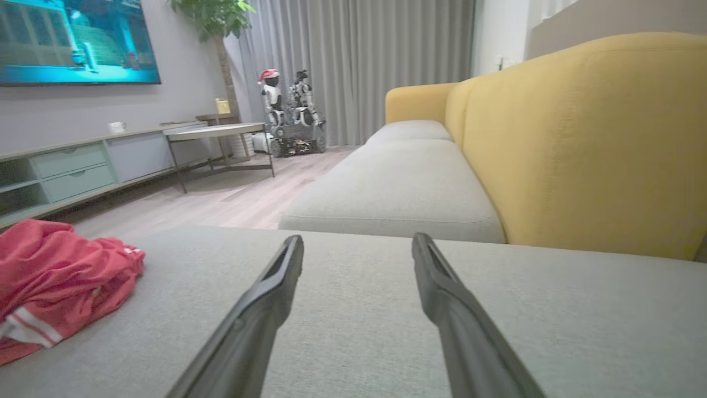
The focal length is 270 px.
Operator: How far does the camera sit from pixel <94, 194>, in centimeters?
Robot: Somewhere near 179.3 cm.
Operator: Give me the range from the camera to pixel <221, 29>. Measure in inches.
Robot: 116.1 in from the camera.
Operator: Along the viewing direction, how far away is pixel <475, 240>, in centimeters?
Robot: It's roughly 59.4 cm from the lens.
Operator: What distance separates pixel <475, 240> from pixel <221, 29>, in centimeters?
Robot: They're about 364.3 cm apart.
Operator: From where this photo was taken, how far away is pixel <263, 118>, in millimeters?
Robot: Close to 3989 mm.
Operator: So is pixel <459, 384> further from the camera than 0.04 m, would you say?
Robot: Yep.
